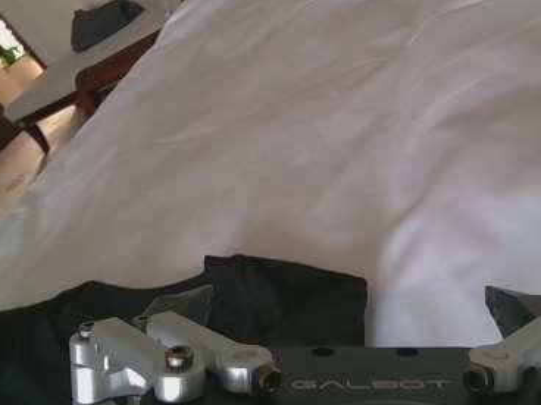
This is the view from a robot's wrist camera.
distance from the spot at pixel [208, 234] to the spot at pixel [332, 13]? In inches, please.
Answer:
approximately 14.3 in
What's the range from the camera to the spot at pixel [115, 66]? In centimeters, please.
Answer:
approximately 163.3 cm
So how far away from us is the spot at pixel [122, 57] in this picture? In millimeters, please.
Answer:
approximately 1622 mm
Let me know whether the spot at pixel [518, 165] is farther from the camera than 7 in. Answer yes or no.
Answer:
yes
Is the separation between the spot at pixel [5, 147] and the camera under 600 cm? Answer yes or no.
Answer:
yes
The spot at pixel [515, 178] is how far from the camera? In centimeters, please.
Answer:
approximately 30.4 cm
